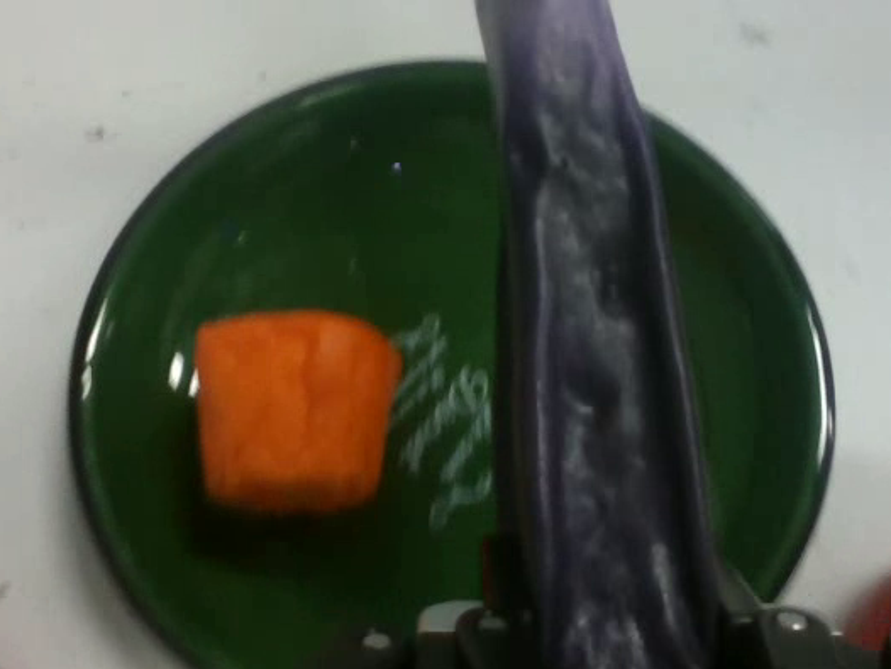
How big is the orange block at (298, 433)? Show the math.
Actual size ≈ 6.0 cm
Opposite edges: (298, 310), (298, 514)
Apparent size = 514 - 310 = 204 px
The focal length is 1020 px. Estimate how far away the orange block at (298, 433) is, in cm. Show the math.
Distance = focal length · actual size / apparent size = 1020 · 6.0 / 204 = 30.0 cm
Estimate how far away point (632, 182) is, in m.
0.166
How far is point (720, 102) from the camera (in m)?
0.360
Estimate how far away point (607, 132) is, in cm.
16.8
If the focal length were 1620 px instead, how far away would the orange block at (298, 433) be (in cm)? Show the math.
Distance = focal length · actual size / apparent size = 1620 · 6.0 / 204 = 47.6 cm
